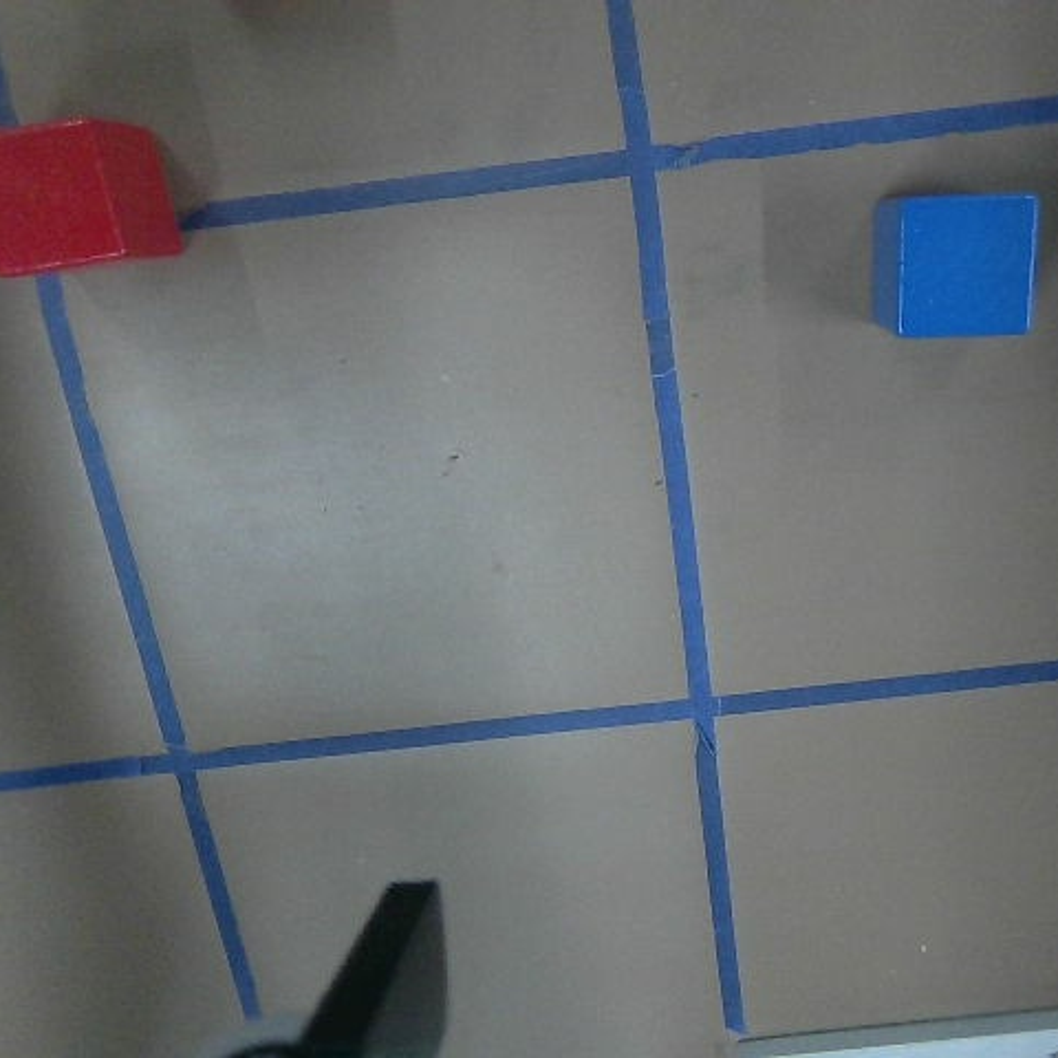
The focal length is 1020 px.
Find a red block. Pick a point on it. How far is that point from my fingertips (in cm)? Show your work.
Where the fingertips would meet: at (750, 905), depth ~ 16.0 cm
Red block: at (67, 192), depth ~ 36.0 cm
Ahead = object depth - fingertip depth = 36.0 - 16.0 = 20.0 cm
Right of the fingertips ~ -22.9 cm
Down from the fingertips ~ -17.7 cm
Total distance = sqrt(ahead**2 + right**2 + down**2) = sqrt(20.0**2 + (-22.9)**2 + (-17.7)**2) = 35.2 cm
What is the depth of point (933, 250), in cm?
36.6
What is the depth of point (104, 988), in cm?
52.1
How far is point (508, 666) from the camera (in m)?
0.47
